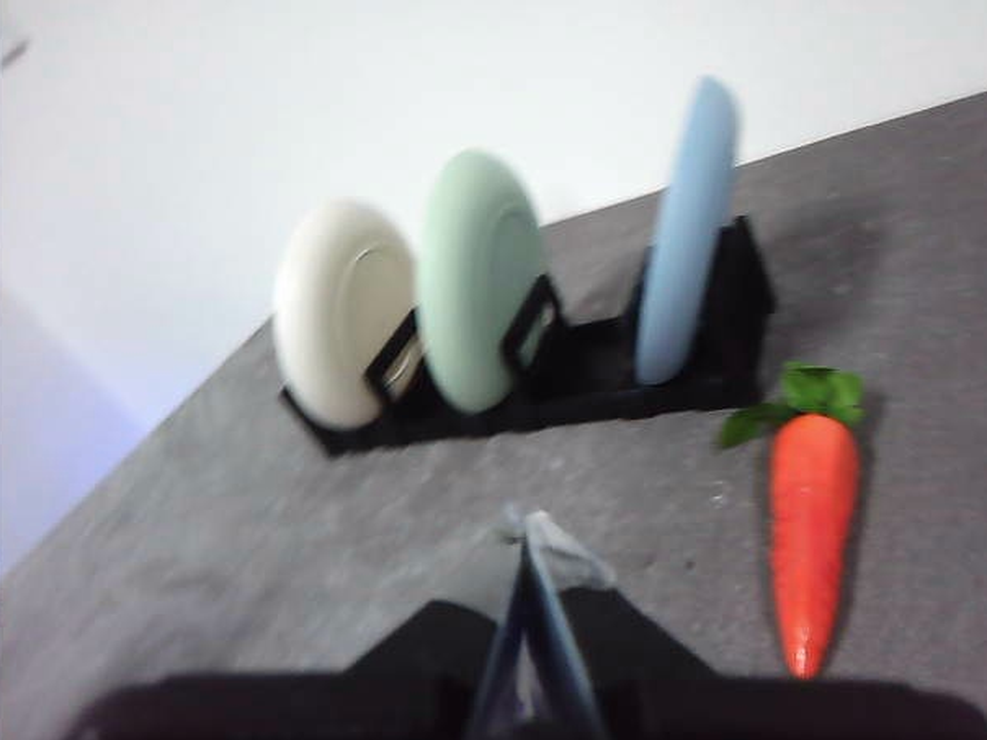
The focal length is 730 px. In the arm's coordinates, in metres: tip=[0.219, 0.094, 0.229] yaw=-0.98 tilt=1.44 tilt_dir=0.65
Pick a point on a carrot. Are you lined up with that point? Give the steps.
Carrot: pixel (811, 536)
Spot straight below the gripper: below the image
Error right in the image ≈ 0.068 m
Error up in the image ≈ 0.165 m
Image right, in the arm's axes = (cos(yaw), sin(yaw)) = (cos(-0.98), sin(-0.98)) = (0.557, -0.830)
Image up, in the arm's axes = (-sin(yaw), cos(yaw)) = (0.830, 0.557)
Move = error right × image right + error up × image up = 0.068 × (0.557, -0.830) + 0.165 × (0.830, 0.557) = (0.175, 0.035) m
New position = tip + move = (0.219, 0.094) + (0.175, 0.035) = (0.394, 0.129) m
Distance to move = √(0.175² + 0.035²) = 0.178 m
Lined up (within 0.02 m)? 0.178 ≥ 0.02, so no
